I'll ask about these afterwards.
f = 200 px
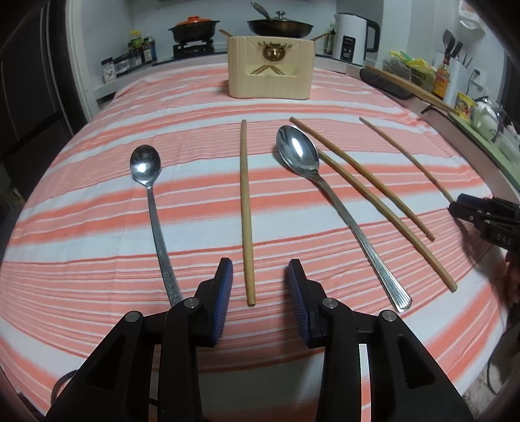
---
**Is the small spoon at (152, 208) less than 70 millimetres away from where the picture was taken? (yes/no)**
No.

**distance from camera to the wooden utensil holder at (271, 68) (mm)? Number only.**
284

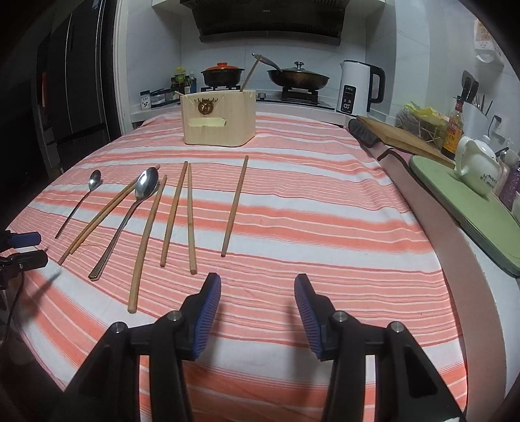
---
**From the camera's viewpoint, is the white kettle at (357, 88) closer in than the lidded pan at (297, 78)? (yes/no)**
Yes.

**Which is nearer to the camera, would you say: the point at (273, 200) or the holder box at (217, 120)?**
point at (273, 200)

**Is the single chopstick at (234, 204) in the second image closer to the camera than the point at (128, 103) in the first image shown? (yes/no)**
Yes.

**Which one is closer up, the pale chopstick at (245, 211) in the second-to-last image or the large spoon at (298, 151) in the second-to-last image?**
pale chopstick

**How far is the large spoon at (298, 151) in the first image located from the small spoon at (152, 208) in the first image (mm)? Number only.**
143

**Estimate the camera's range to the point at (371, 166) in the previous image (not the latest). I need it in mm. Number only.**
200

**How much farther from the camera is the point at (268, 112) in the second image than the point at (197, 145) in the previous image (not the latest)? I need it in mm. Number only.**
474

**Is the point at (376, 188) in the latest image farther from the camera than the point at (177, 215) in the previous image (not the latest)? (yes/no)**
Yes.

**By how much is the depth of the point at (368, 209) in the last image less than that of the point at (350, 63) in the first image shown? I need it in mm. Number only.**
327

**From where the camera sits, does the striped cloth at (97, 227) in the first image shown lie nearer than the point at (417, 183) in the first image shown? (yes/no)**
Yes.

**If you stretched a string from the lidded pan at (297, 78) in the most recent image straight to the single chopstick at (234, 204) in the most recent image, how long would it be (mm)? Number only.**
838

